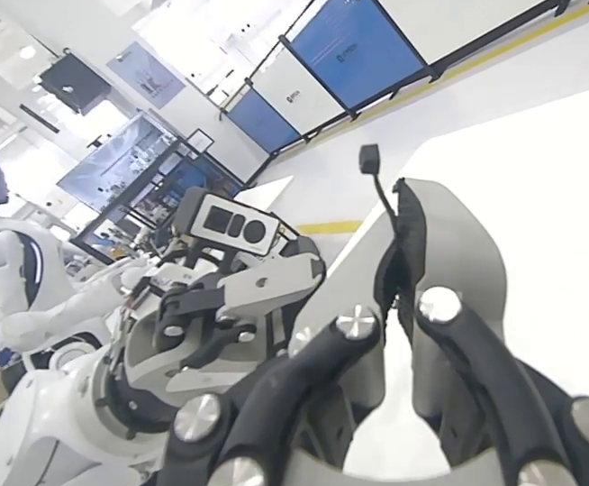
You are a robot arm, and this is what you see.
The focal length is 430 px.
Q: please estimate depth for the spot at x=330, y=94
[metres]
A: It's about 3.97 metres away.
Q: Which is closest to the camera between the spot at x=285, y=121 and the spot at x=465, y=86?
A: The spot at x=465, y=86 is closer to the camera.
Q: Report the depth value at the spot at x=48, y=28. [metres]
A: 4.90 metres or so.
Q: What's nearer the camera in this picture, the spot at x=366, y=5 or the spot at x=230, y=5?
A: Closer: the spot at x=366, y=5
Q: Please report the distance between the lens and the spot at x=58, y=88. [metres]
A: Close to 5.32 metres.
Q: Please determine how far apart the spot at x=285, y=121 and the spot at x=366, y=5 are. [metres]
A: Roughly 2.11 metres in a straight line.
